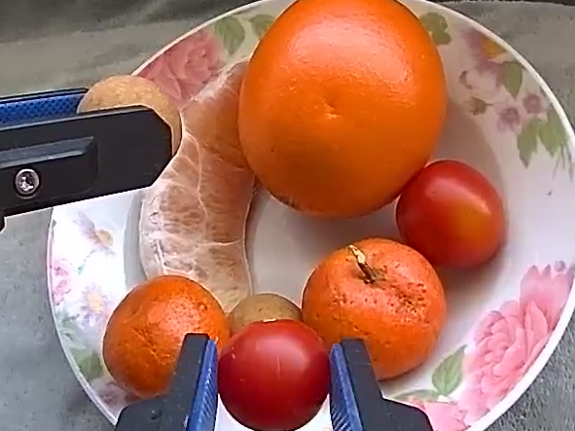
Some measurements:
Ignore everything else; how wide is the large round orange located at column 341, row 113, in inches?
Best guess: 2.5 inches.
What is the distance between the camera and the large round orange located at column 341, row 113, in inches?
Estimated at 6.4 inches.
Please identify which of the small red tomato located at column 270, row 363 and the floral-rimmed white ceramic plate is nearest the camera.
The small red tomato is nearer.
